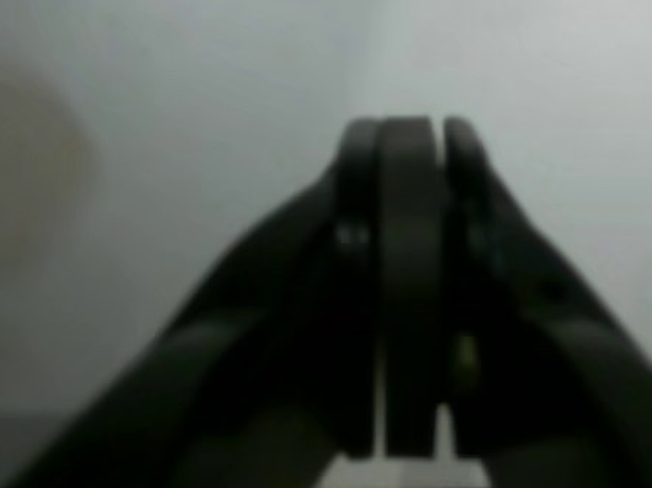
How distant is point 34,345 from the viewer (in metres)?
0.189

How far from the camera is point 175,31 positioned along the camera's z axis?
180mm

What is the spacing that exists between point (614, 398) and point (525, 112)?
11.6 centimetres

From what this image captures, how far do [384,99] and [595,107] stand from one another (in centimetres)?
4.8

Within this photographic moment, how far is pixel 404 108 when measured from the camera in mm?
177

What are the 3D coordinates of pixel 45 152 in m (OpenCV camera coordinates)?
(-0.062, -0.021, 0.184)

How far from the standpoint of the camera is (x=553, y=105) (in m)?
0.173

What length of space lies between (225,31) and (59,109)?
0.041 m

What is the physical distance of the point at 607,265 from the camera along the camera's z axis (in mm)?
174

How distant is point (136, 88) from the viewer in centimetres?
18.2

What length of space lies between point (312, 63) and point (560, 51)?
56 mm

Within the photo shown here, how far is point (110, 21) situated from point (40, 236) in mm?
51

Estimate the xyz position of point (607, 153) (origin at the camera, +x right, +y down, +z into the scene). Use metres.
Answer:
(0.063, -0.020, 0.172)

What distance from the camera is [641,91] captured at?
17.0 centimetres

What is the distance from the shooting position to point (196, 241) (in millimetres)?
184

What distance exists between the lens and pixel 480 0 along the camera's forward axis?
17.3cm

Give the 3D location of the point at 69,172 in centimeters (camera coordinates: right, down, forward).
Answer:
(-5.7, -1.6, 18.4)
